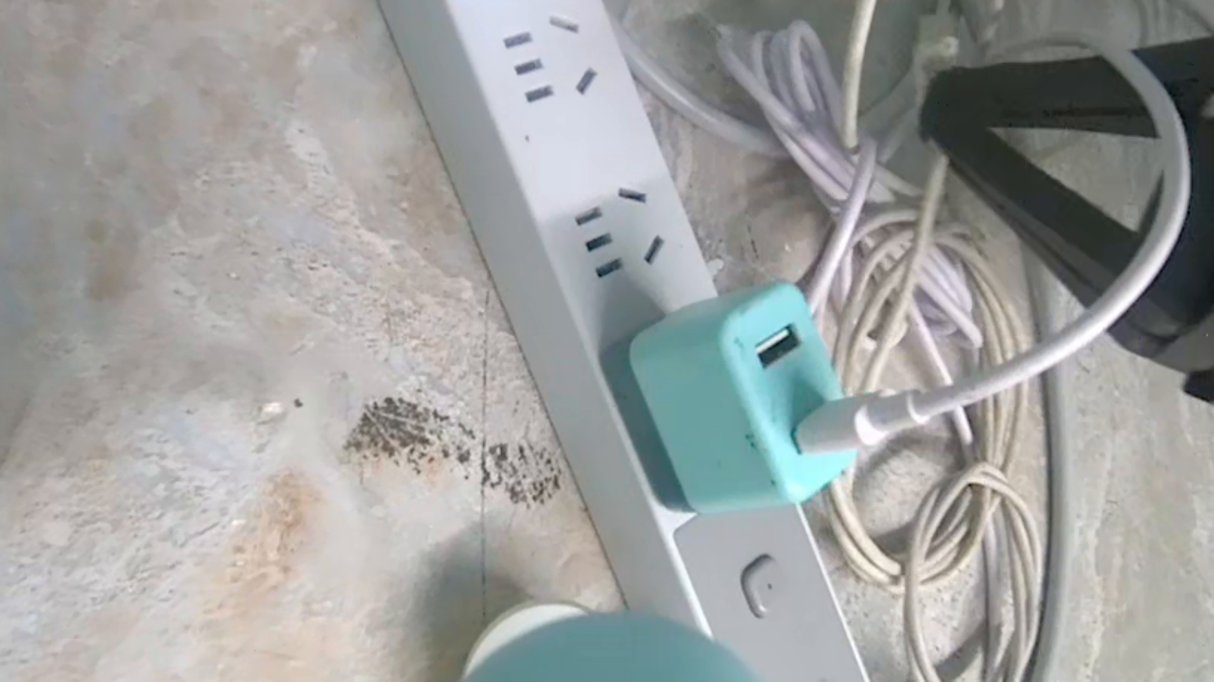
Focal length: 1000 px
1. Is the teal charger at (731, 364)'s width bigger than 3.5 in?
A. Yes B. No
B.
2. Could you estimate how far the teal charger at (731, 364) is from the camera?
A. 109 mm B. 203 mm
B.
